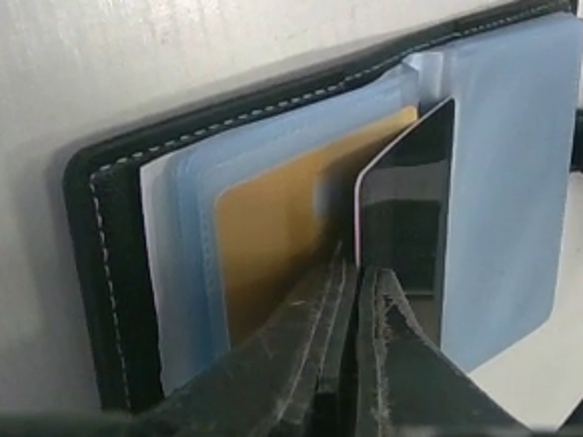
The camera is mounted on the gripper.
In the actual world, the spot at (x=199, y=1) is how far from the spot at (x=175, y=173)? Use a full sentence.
As the crow flies, the spot at (x=199, y=1) to the spot at (x=175, y=173) is 2.8 centimetres.
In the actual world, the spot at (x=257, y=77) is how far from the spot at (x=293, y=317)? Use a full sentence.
As the crow flies, the spot at (x=257, y=77) to the spot at (x=293, y=317) is 5.1 centimetres.
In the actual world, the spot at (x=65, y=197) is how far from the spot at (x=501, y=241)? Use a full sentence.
As the crow flies, the spot at (x=65, y=197) to the spot at (x=501, y=241) is 12.3 centimetres.
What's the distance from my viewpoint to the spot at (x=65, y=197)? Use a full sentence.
The estimated depth of the spot at (x=65, y=197) from the camera is 12.2 centimetres.
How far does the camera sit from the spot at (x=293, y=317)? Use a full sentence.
The camera depth at the spot at (x=293, y=317) is 11.0 centimetres.
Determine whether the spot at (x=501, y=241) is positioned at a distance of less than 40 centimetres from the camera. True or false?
true
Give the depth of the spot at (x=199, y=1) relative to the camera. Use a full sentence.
The spot at (x=199, y=1) appears at a camera distance of 12.8 centimetres.
